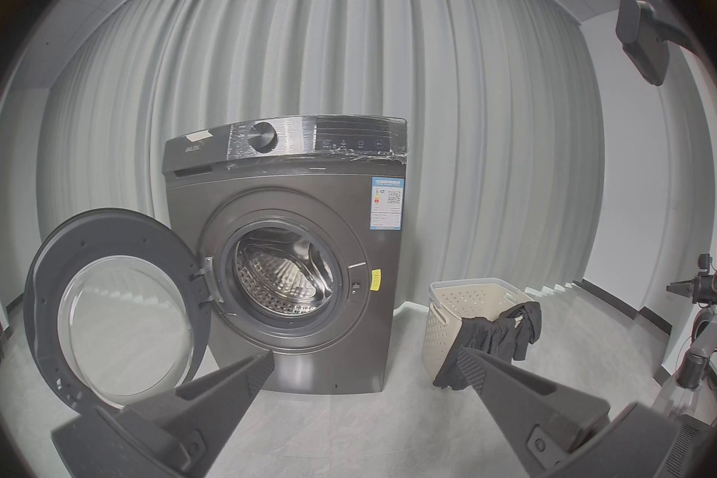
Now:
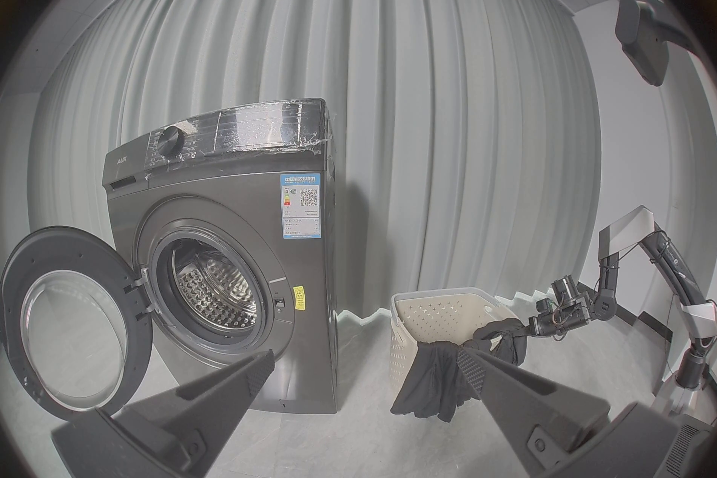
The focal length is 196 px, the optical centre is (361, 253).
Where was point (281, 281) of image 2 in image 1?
[361, 265]
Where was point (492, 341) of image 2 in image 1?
[516, 320]
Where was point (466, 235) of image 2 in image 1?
[484, 233]
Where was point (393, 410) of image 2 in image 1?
[435, 383]
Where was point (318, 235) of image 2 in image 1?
[398, 227]
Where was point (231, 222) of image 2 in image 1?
[321, 214]
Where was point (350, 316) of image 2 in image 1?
hidden
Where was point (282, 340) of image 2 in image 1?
[350, 321]
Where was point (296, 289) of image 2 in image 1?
[374, 272]
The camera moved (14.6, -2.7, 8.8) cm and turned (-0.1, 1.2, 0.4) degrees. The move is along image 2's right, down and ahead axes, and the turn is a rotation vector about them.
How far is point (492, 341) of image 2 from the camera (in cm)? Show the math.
Same point in image 1: (516, 320)
Lens distortion: too large to triangulate
Depth by eye ≈ 45.8 cm
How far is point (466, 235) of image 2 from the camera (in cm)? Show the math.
Same point in image 1: (484, 233)
Lens distortion: too large to triangulate
Depth by eye ≈ 99.1 cm
